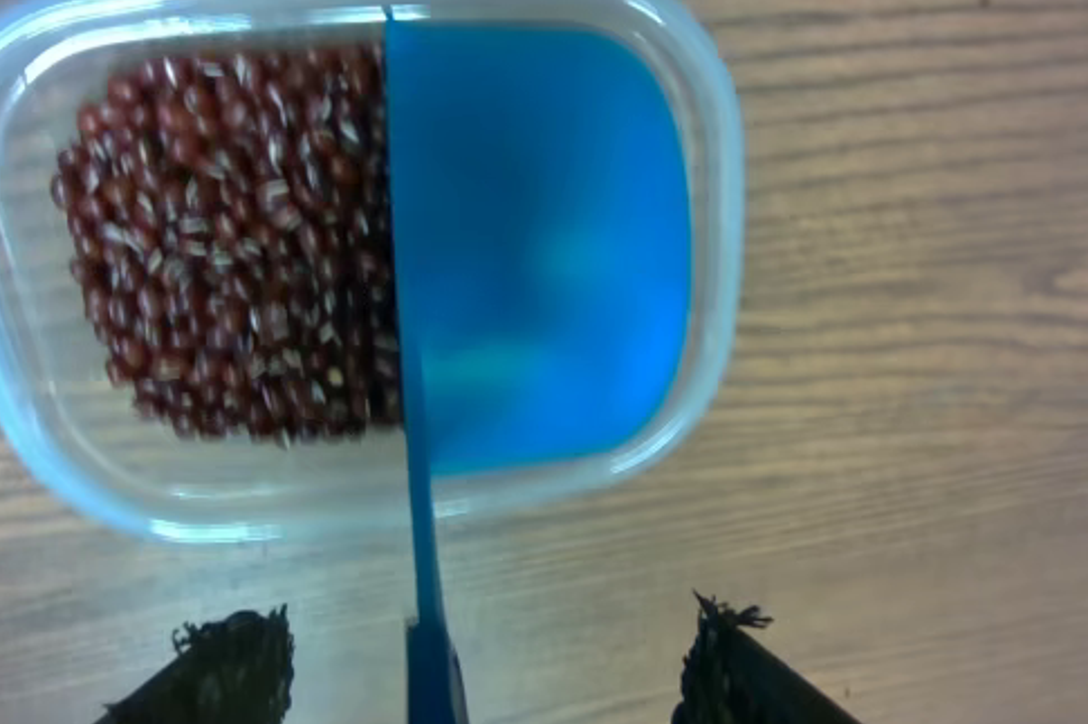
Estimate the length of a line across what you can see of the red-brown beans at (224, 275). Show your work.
Real size ≈ 8.8 cm
Edges: (212, 50), (233, 433)
Apparent size = √((233 − 212)² + (433 − 50)²) = 384 px
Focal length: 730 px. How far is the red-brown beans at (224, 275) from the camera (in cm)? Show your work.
Depth = focal length × real size / apparent size = 730 × 8.8 / 384 = 16.7 cm
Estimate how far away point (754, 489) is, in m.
0.277
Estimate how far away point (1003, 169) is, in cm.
24.6
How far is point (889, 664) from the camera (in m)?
0.328
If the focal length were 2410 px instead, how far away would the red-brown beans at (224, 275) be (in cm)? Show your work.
Depth = focal length × real size / apparent size = 2410 × 8.8 / 384 = 55.2 cm
